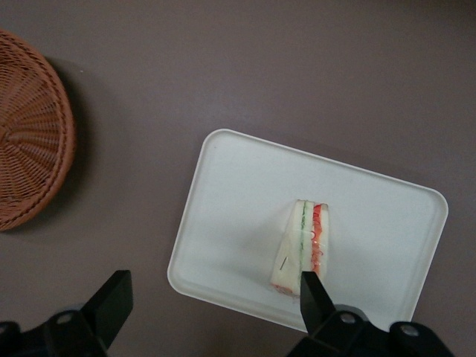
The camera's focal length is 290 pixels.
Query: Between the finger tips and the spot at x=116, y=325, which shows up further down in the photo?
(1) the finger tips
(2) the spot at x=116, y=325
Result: (2) the spot at x=116, y=325
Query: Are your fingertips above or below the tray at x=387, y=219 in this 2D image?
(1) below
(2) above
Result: (1) below
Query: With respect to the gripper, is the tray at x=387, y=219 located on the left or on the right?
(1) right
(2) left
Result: (1) right
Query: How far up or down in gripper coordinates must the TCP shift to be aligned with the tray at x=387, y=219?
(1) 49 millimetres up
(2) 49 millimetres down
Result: (2) 49 millimetres down
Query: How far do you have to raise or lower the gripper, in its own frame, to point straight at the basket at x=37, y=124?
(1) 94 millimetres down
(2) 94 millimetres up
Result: (2) 94 millimetres up
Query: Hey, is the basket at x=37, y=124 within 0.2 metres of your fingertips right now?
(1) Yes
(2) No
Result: (2) No
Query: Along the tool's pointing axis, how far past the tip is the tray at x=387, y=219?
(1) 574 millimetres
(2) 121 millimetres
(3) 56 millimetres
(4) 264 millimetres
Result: (4) 264 millimetres
